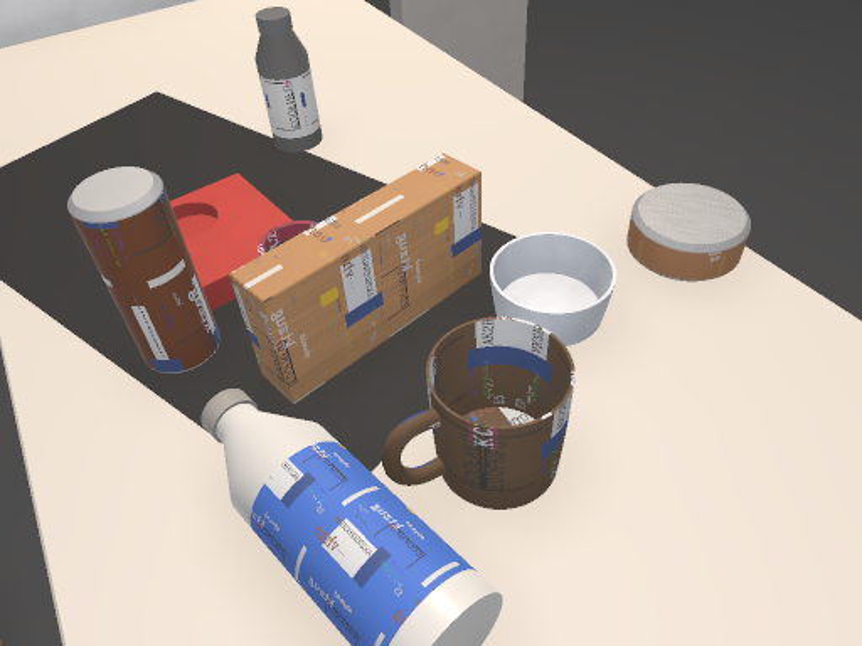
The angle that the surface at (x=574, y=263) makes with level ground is 82 degrees.
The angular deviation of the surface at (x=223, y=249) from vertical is 90 degrees.
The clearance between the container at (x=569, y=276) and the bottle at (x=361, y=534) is 5.9 inches.
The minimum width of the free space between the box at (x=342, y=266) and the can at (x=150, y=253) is 1.6 inches.
